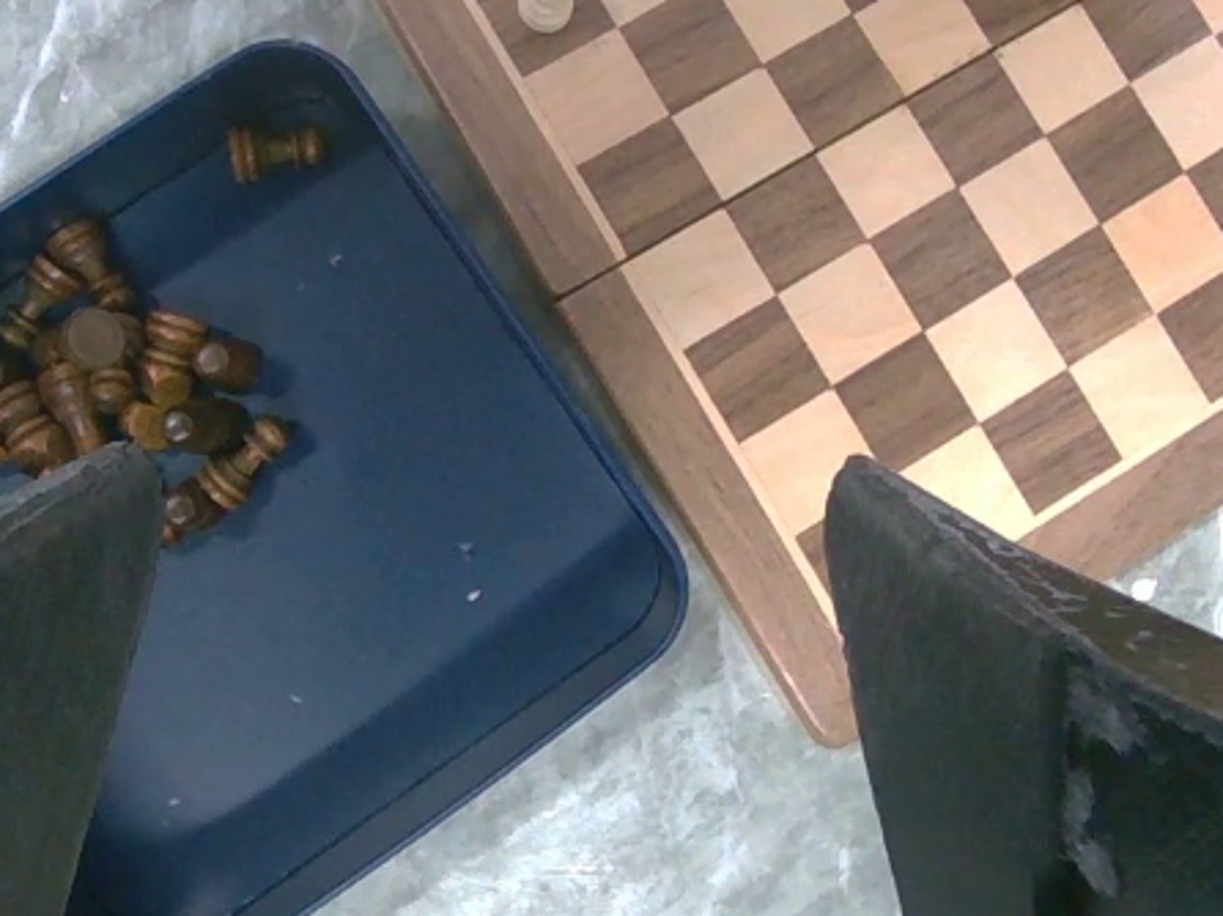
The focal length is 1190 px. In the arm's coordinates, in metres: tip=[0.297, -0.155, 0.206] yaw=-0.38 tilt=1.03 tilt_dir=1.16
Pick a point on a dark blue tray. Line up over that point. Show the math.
Dark blue tray: pixel (431, 596)
Going straight down, the gripper lands at: (479, 487)
Gap right in the picture ≈ -0.013 m
Gap up in the picture ≈ -0.031 m
Picture right, in the arm's axes = (cos(yaw), sin(yaw)) = (cos(-0.38), sin(-0.38)) = (0.929, -0.371)
Picture up, in the arm's axes = (-sin(yaw), cos(yaw)) = (0.371, 0.929)
Move = gap right × picture right + gap up × picture up = -0.013 × (0.929, -0.371) + (-0.031) × (0.371, 0.929) = (-0.024, -0.024) m
Target = tip + move = (0.297, -0.155) + (-0.024, -0.024) = (0.273, -0.179) m
Distance to move = √((-0.024)² + (-0.024)²) = 0.034 m
Lined up before the move (within 0.02 m)? 0.034 ≥ 0.02, so no
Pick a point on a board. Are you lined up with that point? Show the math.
Board: pixel (1029, 160)
Going straight down, the gripper lands at: (479, 487)
Gap right in the picture ≈ 0.155 m
Gap up in the picture ≈ 0.095 m
Picture right, in the arm's axes = (cos(yaw), sin(yaw)) = (cos(-0.38), sin(-0.38)) = (0.929, -0.371)
Picture up, in the arm's axes = (-sin(yaw), cos(yaw)) = (0.371, 0.929)
Move = gap right × picture right + gap up × picture up = 0.155 × (0.929, -0.371) + 0.095 × (0.371, 0.929) = (0.179, 0.031) m
Target = tip + move = (0.297, -0.155) + (0.179, 0.031) = (0.476, -0.124) m
Distance to move = √(0.179² + 0.031²) = 0.182 m
Lined up (within 0.02 m)? 0.182 ≥ 0.02, so no
